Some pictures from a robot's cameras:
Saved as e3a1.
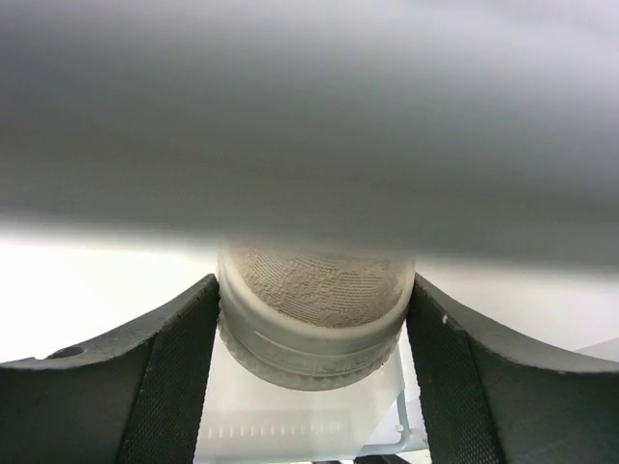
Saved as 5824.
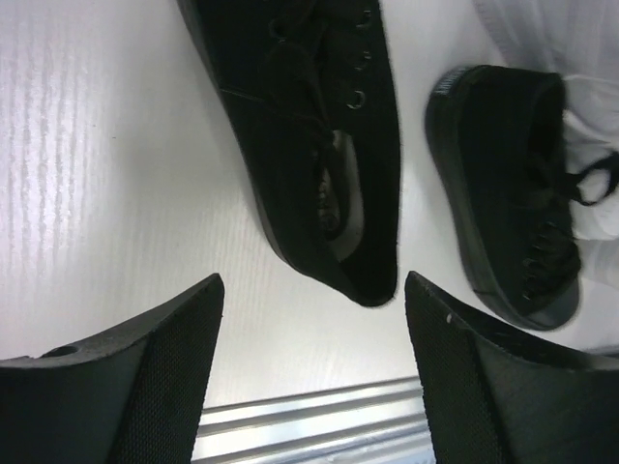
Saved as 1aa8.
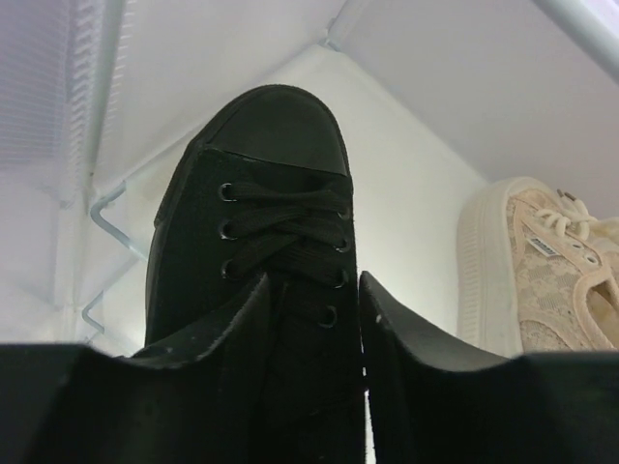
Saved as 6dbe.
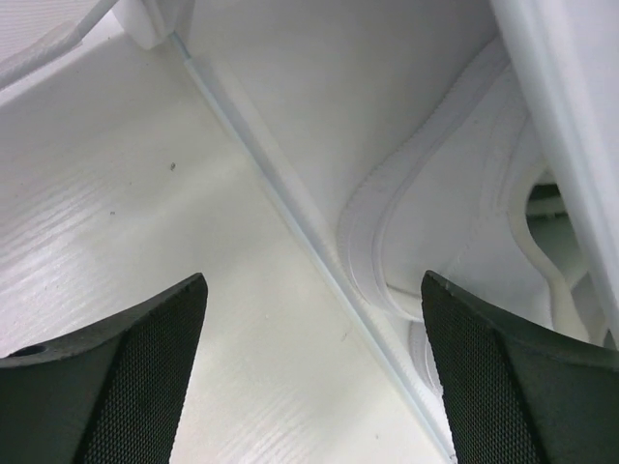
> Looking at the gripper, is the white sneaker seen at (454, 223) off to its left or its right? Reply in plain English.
Compared with the jaws, the white sneaker seen at (454, 223) is off to the right.
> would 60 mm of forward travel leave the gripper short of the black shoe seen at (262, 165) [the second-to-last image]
no
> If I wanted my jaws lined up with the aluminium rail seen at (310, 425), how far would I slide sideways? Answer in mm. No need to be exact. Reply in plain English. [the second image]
Relative to the jaws, the side-to-side position of the aluminium rail seen at (310, 425) is 2 mm left.
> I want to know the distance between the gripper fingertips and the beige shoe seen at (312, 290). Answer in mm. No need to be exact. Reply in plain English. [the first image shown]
Straight-line range from the fingertips to the beige shoe seen at (312, 290): 46 mm.
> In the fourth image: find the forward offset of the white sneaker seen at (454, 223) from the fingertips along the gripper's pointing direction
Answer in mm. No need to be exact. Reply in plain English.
Along where the gripper points, the separation between its tips and the white sneaker seen at (454, 223) is 14 mm.
